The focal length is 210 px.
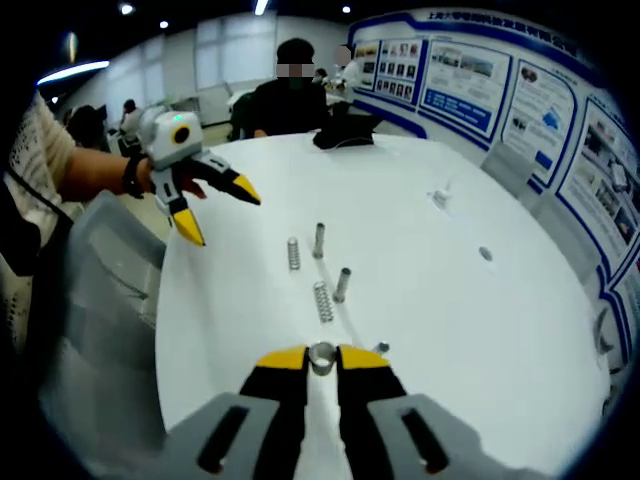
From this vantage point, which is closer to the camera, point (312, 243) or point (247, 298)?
point (247, 298)

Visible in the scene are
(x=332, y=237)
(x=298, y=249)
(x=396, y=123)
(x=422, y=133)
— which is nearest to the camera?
(x=298, y=249)

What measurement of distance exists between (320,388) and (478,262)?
0.356 m

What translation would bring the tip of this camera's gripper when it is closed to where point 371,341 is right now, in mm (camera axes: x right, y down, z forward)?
(52, 49, 100)

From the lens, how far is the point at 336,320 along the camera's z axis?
9.55 inches

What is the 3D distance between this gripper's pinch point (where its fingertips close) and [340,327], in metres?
0.117

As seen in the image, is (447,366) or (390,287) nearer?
(447,366)

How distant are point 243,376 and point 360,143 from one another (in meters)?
0.733

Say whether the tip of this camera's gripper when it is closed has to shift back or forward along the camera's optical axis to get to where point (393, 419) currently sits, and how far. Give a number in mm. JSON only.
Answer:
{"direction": "back", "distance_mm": 81}

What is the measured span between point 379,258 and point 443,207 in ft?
0.866

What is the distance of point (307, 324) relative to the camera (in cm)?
23.6

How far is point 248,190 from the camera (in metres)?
0.243

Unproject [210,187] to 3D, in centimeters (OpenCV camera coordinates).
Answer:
(-26.2, -13.9, 42.4)

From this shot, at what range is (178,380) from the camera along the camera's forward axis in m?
0.162

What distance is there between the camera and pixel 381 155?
0.623 meters

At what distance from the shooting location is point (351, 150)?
2.042ft

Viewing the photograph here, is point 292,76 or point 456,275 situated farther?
point 292,76

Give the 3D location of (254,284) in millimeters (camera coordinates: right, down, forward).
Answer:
(-92, 49, 267)

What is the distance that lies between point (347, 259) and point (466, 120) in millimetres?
2412

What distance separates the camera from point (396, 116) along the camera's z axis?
2.647 meters

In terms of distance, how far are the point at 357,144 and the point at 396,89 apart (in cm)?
285.9

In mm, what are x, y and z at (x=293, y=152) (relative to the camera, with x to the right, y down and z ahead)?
(-89, -281, 575)

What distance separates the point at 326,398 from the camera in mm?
177

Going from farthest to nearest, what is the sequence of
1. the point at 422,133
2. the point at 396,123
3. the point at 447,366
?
the point at 396,123 > the point at 422,133 > the point at 447,366

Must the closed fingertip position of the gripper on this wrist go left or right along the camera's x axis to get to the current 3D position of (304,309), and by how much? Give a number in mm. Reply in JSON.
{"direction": "left", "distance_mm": 27}

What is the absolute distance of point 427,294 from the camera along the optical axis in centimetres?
27.5

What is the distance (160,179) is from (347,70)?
8.328ft
